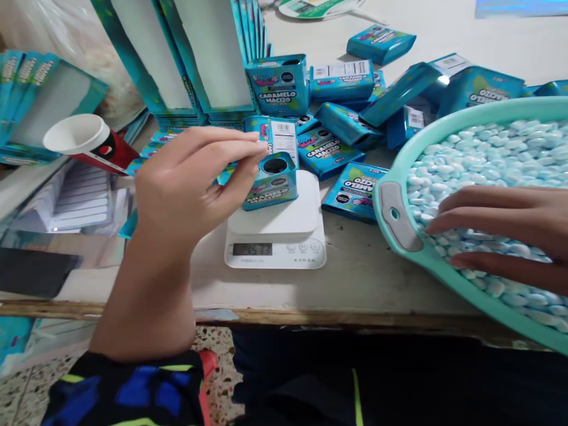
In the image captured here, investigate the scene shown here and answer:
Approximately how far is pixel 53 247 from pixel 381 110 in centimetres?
60.2

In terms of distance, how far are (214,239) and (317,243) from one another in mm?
146

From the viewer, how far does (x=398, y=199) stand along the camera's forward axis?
217 millimetres

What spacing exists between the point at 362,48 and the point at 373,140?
295 mm

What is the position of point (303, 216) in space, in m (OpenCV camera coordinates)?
(0.024, 0.006, 0.300)

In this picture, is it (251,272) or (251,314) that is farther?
(251,272)

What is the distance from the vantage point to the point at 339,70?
0.350 m

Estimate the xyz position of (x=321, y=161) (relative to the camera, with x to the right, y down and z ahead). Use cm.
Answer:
(5.4, -10.1, 32.9)

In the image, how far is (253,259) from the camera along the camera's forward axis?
0.965 ft

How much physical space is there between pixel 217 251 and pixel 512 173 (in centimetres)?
34.9

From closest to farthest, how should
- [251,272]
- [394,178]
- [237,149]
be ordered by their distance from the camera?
[237,149], [394,178], [251,272]

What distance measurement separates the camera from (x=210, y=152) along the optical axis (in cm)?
12.5

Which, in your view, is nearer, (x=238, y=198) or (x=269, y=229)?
(x=238, y=198)

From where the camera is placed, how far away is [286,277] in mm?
302

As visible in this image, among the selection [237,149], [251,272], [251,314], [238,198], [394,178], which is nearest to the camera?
[237,149]

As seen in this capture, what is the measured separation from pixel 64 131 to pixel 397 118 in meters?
0.471

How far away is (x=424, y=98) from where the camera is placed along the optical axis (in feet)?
1.161

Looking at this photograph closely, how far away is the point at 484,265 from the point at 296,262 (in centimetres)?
17.4

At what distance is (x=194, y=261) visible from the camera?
0.315m

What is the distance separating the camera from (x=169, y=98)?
1.219 ft

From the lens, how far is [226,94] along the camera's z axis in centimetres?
35.2

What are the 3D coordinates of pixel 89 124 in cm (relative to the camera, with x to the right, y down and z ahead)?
(-27.0, -16.3, 27.7)
